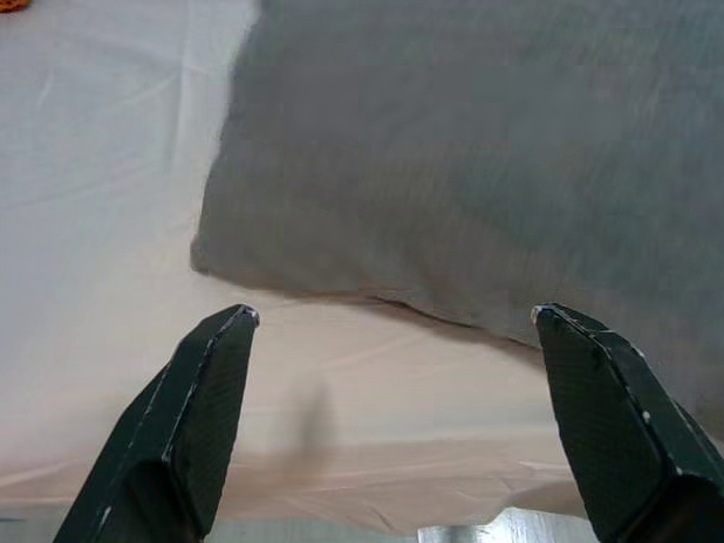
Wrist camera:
the spot at pixel [288, 487] depth (cm):
31.7
the spot at pixel [196, 68] depth (cm):
50.0
the spot at pixel [644, 172] depth (cm):
20.8
the spot at pixel [386, 474] depth (cm):
30.1
the spot at pixel [548, 221] depth (cm):
22.3
the spot at pixel [602, 454] depth (cm):
8.0
the spot at pixel [100, 28] distance from lens (cm):
56.5
